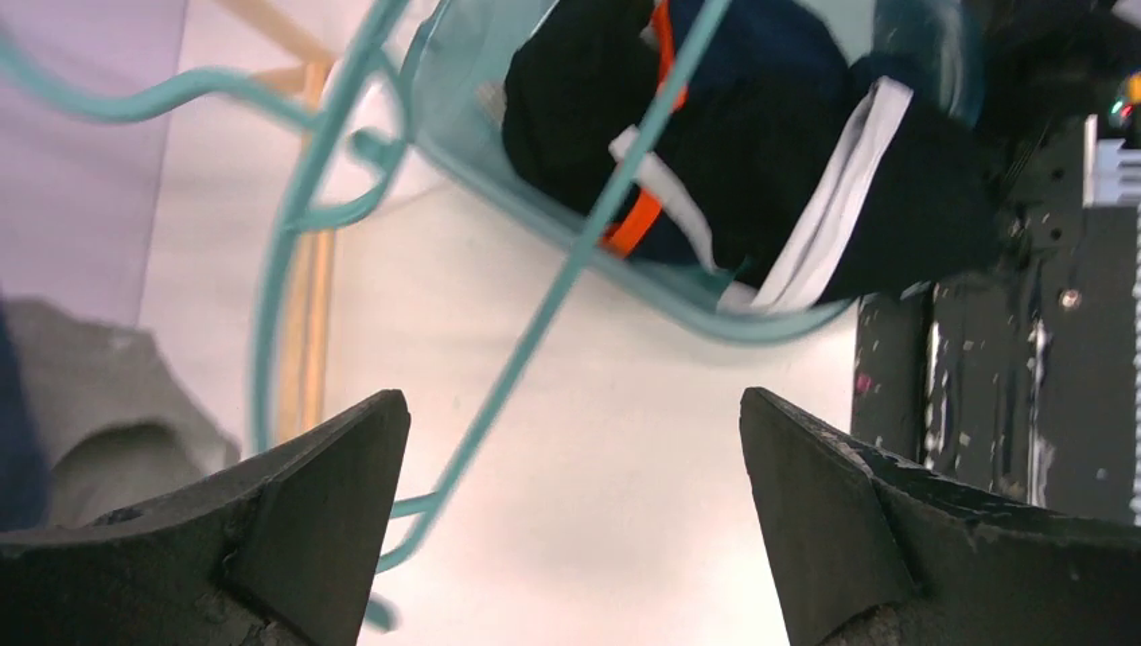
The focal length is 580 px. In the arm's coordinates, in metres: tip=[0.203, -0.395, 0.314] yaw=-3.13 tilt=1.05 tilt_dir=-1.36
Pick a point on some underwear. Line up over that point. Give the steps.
Underwear: at (767, 150)
Where the gripper would land: (711, 402)
Offset right in the picture: about 0.051 m
Offset up in the picture: about 0.144 m
Picture right, in the arm's axes = (cos(yaw), sin(yaw)) = (cos(-3.13), sin(-3.13)) = (-1.000, -0.012)
Picture up, in the arm's axes = (-sin(yaw), cos(yaw)) = (0.012, -1.000)
Move = offset right * picture right + offset up * picture up = 0.051 * (-1.000, -0.012) + 0.144 * (0.012, -1.000) = (-0.049, -0.145) m
New position = tip + move = (0.203, -0.395) + (-0.049, -0.145) = (0.154, -0.540) m
Length of the move = sqrt((-0.049)^2 + (-0.145)^2) = 0.153 m
Lined up already (within 0.02 m)? 0.153 >= 0.02, so no
